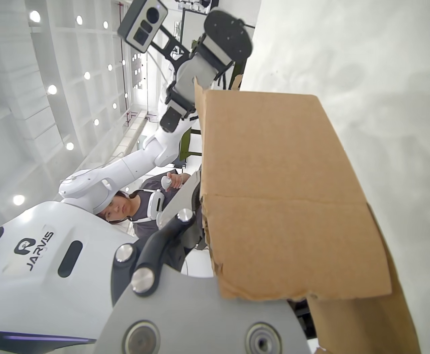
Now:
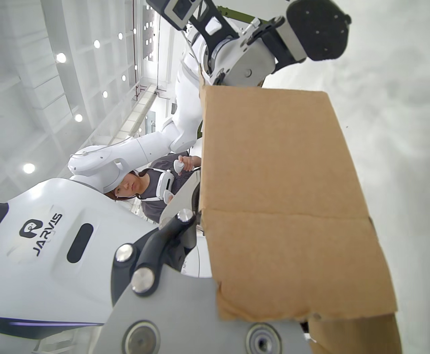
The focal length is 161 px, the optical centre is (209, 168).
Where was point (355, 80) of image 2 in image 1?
hidden
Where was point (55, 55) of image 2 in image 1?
[46, 87]
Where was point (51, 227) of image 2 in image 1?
[44, 244]
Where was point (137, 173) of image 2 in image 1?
[127, 195]
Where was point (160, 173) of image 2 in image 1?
[150, 193]
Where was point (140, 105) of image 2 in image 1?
[131, 130]
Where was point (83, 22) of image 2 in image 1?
[73, 56]
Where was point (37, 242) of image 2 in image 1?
[31, 258]
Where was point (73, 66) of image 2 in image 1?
[64, 97]
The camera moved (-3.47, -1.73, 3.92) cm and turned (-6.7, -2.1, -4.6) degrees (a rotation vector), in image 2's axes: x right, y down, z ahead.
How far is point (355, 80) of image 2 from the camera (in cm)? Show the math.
Same point in image 1: hidden, so can't triangulate
Depth ≈ 21.9 cm
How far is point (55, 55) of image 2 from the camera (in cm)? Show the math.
Same point in image 1: (46, 87)
Lens distortion: too large to triangulate
Depth ≈ 349.5 cm
